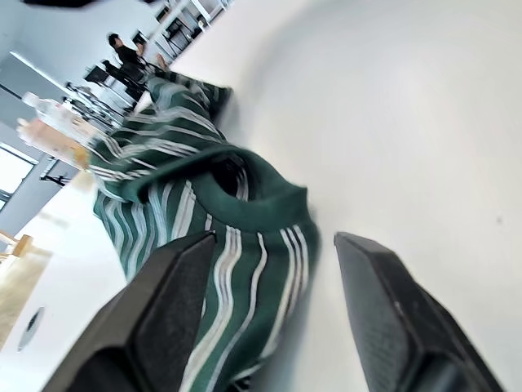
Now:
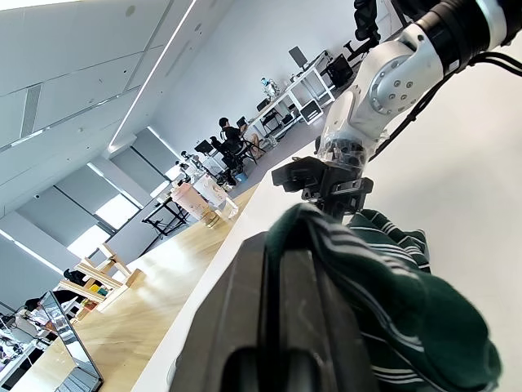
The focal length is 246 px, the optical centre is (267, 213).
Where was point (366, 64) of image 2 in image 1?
out of view
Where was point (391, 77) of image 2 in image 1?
out of view
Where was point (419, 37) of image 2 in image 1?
out of view
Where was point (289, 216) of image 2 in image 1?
moved
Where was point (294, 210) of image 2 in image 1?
moved
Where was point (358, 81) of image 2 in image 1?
out of view
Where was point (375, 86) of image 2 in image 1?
out of view
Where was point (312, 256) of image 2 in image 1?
on the gripper
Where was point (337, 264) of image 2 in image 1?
on the gripper
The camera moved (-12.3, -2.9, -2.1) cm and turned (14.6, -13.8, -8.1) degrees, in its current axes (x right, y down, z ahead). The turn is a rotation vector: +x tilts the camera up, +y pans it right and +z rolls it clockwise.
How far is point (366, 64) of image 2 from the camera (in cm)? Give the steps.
In image 1: out of view, so can't triangulate
Estimated depth ≈ 25.4 cm
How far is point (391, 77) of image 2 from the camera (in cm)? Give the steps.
In image 1: out of view, so can't triangulate
Estimated depth ≈ 22.7 cm
